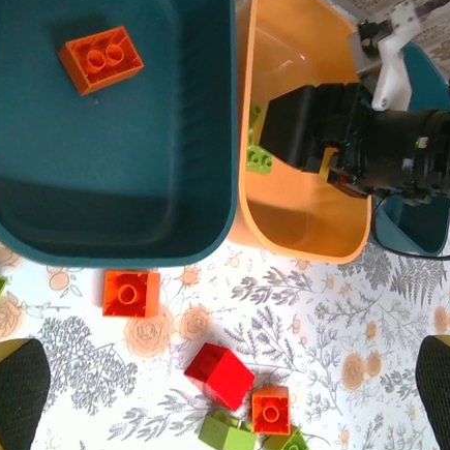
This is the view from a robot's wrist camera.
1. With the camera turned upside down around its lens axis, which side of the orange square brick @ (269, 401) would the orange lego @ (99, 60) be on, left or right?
right
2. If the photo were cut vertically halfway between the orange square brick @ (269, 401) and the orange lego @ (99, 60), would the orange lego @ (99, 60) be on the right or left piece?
left
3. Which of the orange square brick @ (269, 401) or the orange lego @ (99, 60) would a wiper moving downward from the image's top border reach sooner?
the orange lego
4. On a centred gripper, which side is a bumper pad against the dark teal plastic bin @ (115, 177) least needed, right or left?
right
